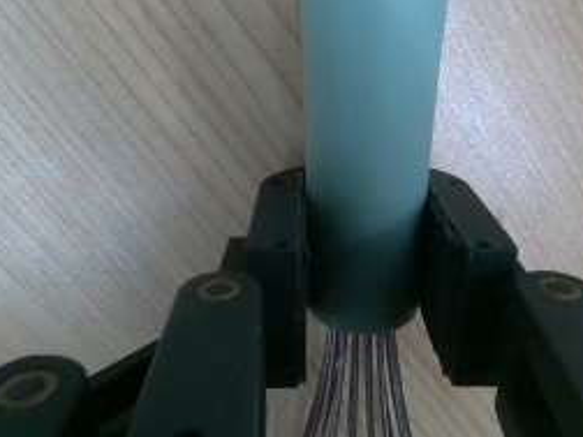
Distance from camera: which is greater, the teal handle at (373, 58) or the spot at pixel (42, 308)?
the spot at pixel (42, 308)
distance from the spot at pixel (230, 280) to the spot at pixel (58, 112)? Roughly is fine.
about 53 millimetres
